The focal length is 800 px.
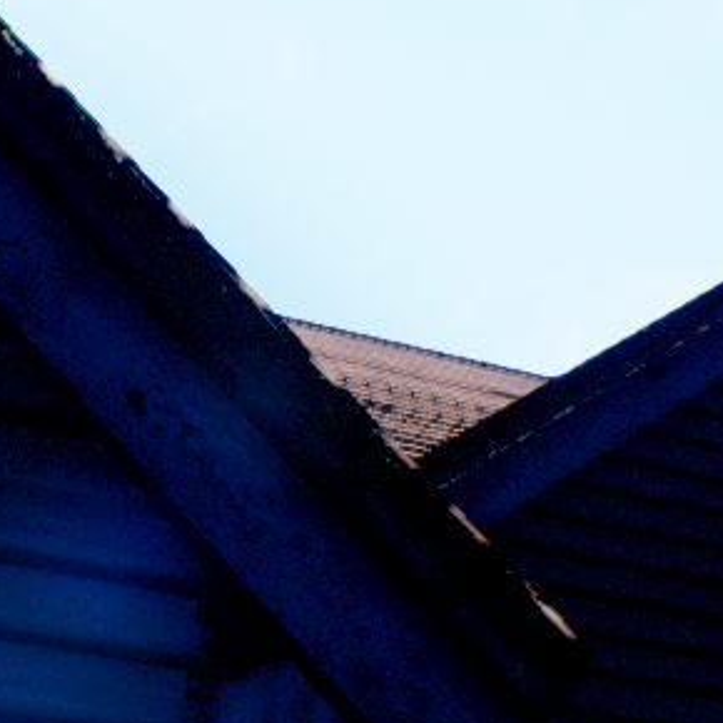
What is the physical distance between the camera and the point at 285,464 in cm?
137

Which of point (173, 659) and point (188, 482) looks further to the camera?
point (173, 659)

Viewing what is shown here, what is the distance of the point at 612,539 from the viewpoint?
12.0ft

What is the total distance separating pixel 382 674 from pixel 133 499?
29.9 inches

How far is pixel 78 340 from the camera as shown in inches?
52.1

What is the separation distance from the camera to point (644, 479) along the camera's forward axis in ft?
12.6

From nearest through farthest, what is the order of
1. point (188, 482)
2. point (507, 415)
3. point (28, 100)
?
point (188, 482) → point (28, 100) → point (507, 415)

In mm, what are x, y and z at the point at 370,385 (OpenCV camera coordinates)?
(25, 243, 7193)

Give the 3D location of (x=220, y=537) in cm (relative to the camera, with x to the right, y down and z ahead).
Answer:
(-23, 29, 127)

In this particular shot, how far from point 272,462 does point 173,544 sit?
1.74 ft

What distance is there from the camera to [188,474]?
130cm

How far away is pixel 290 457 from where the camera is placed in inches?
53.4

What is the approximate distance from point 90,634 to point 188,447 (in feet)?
1.96

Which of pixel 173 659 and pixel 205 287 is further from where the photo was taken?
pixel 173 659

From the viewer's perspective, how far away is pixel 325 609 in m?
1.29

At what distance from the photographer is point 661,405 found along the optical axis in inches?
138

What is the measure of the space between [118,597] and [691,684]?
2748 mm

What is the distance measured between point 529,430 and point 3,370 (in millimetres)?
1962

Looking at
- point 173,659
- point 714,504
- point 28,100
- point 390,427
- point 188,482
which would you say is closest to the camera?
point 188,482

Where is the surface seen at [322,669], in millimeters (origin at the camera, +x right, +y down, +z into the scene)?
(-63, 499, 1249)

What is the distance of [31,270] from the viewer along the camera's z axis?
134 cm

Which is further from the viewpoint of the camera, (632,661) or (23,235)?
(632,661)

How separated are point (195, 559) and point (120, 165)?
34.4 inches
